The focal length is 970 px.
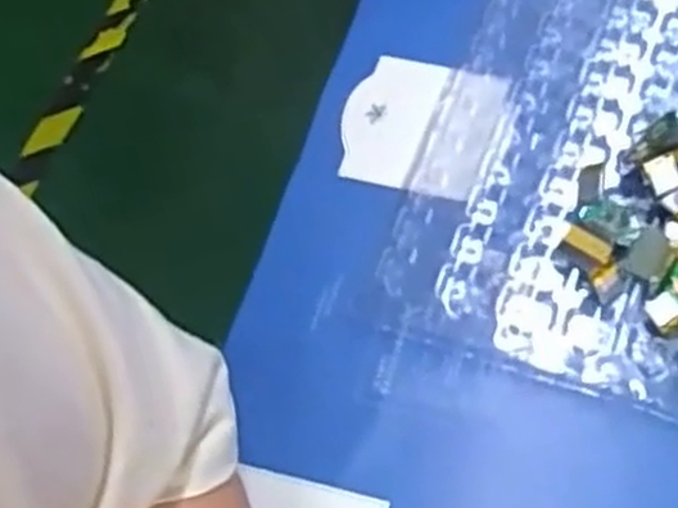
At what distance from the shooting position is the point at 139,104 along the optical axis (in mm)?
1474

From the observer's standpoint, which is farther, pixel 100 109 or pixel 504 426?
pixel 100 109

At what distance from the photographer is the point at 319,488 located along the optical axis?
0.407 m

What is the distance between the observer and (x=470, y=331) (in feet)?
1.415

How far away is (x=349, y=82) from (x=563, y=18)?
0.117m

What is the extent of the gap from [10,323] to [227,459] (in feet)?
0.387

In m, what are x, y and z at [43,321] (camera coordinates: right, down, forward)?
(-0.082, 0.019, 0.276)

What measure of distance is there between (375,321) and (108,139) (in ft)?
3.580

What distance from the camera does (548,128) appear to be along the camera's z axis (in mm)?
479

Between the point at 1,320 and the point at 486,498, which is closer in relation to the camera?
the point at 1,320

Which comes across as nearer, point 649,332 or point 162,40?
point 649,332

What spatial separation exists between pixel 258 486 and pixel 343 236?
0.126 metres

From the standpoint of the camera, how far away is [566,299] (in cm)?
43.2

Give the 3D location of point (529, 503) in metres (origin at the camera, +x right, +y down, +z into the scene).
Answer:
(0.079, 0.103, 0.393)

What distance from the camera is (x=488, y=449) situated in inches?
15.99

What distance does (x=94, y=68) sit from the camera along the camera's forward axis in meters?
1.545

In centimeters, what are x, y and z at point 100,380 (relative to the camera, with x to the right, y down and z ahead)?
(-7.1, 3.8, 29.3)

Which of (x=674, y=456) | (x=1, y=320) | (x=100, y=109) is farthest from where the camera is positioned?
(x=100, y=109)

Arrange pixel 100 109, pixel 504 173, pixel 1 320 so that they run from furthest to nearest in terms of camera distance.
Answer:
1. pixel 100 109
2. pixel 504 173
3. pixel 1 320

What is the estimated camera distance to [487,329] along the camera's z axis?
43.2cm

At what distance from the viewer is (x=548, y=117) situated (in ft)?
1.587

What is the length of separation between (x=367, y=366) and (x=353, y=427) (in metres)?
0.029

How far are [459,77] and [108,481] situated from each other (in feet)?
0.955
